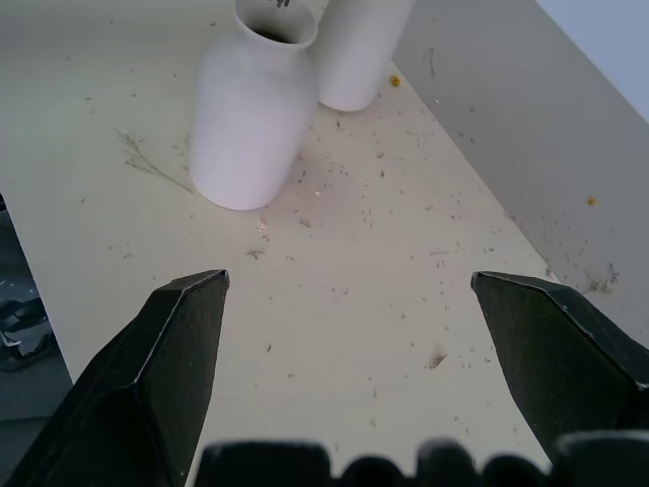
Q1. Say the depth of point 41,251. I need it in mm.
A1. 253 mm

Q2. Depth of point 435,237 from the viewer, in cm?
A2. 38.0 cm

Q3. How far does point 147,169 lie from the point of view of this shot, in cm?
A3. 30.6 cm

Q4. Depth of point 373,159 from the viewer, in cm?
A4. 39.6 cm

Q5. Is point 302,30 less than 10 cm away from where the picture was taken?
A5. no

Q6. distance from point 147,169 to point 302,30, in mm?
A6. 159 mm

